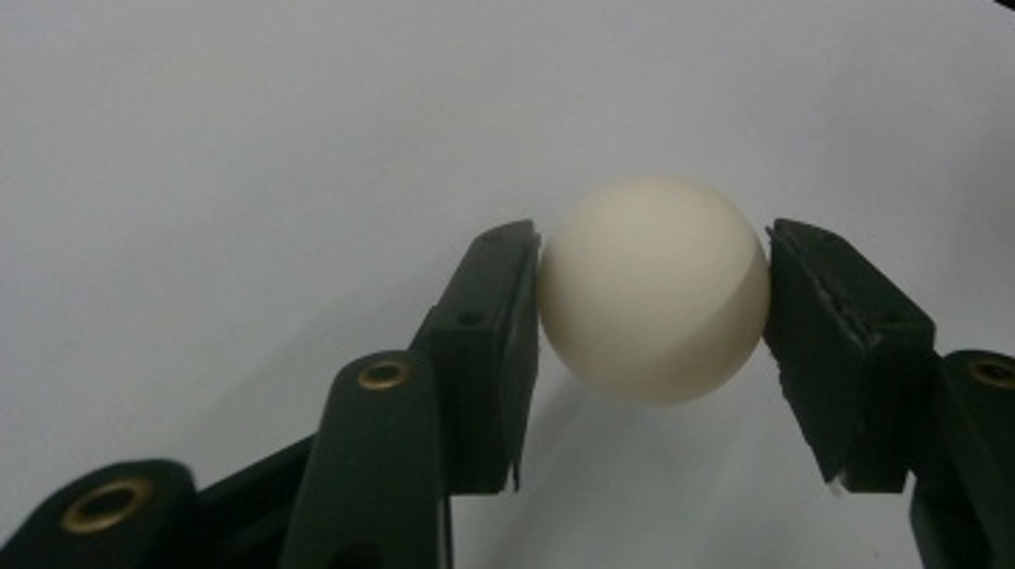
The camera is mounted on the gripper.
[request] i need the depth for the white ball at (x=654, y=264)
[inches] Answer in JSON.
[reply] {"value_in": 3.0}
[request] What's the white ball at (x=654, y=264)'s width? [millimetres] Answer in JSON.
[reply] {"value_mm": 33}
